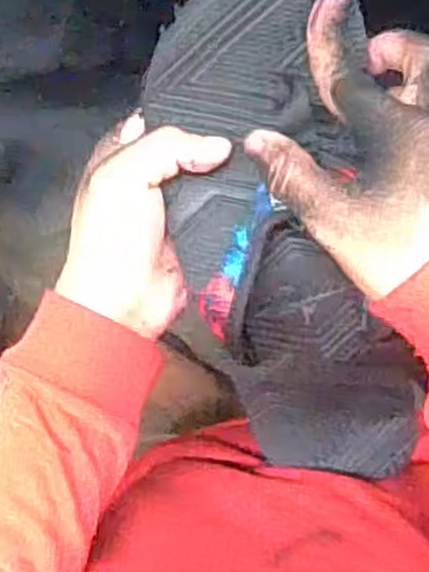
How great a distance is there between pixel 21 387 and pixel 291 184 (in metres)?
0.155

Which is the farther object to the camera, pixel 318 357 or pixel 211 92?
pixel 318 357

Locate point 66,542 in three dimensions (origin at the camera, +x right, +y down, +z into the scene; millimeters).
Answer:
(-67, 115, 366)

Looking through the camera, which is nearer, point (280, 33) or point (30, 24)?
point (280, 33)

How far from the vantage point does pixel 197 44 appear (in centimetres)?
35.6

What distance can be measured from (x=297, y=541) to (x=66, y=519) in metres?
0.104

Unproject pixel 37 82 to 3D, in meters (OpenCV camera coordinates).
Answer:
(-0.197, -0.227, 0.863)

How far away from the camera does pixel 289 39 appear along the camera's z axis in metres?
0.353

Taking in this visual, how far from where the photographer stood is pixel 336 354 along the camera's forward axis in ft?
1.363

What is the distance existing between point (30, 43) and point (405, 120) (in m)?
0.624

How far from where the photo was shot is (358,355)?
0.414 m

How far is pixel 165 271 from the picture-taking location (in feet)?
1.293

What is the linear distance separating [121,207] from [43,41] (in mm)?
550

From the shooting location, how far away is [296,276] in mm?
399

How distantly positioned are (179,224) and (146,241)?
0.087 feet

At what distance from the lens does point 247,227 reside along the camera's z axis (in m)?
0.361

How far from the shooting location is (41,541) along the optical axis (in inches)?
14.11

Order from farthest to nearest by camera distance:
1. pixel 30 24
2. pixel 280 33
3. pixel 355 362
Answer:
pixel 30 24, pixel 355 362, pixel 280 33

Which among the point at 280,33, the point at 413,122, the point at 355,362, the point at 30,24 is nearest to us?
the point at 413,122

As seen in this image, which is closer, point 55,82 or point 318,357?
point 318,357

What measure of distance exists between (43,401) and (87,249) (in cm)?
7.3

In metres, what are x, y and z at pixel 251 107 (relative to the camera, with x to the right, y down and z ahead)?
(0.017, -0.084, 0.370)

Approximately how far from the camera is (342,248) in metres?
0.326
